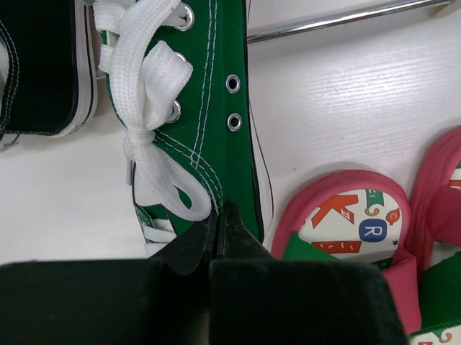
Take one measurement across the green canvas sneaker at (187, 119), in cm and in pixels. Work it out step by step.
Physical size ≈ 5.7 cm
Edge pixels: (126, 128), (249, 111)
Apparent size = √((249 − 126)² + (128 − 111)²) = 124 px
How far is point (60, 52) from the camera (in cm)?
19.6
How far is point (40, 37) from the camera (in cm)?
18.7
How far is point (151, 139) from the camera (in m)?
0.121
